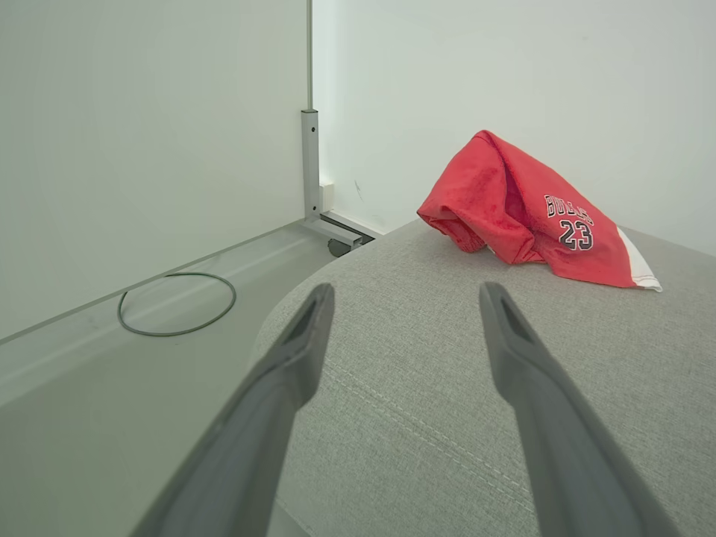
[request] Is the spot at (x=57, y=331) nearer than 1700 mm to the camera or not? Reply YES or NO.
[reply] YES
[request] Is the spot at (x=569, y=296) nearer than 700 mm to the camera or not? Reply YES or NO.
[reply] YES
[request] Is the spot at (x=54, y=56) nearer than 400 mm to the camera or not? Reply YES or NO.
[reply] NO
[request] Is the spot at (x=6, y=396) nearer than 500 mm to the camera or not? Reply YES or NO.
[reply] NO
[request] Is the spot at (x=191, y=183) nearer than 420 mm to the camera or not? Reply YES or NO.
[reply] NO
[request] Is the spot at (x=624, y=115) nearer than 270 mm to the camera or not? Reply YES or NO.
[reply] NO
